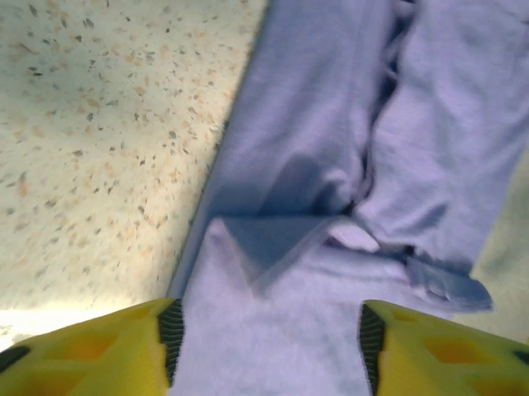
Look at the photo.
left/right shift for the folded cloth @ column 314, row 165 ... Right: 0.026 m
end effector to the folded cloth @ column 314, row 165 axial ... 0.110 m
